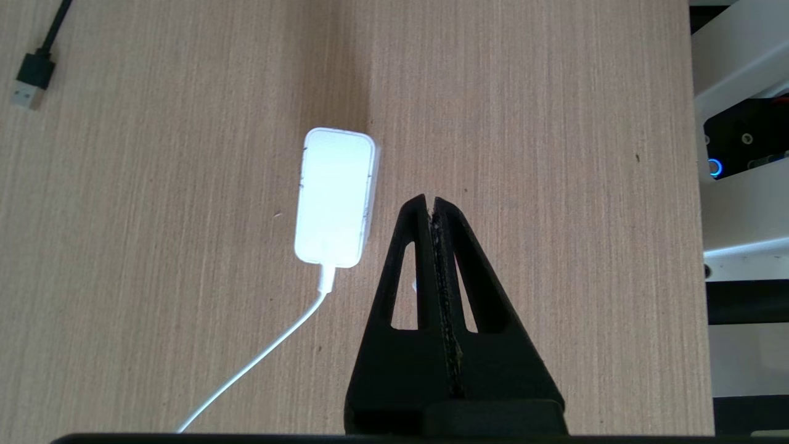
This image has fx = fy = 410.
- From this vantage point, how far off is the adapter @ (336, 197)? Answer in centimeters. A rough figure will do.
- ~16 centimeters.
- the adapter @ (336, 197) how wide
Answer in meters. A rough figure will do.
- ~0.03 meters.
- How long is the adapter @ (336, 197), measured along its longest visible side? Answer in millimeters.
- ~53 millimeters.
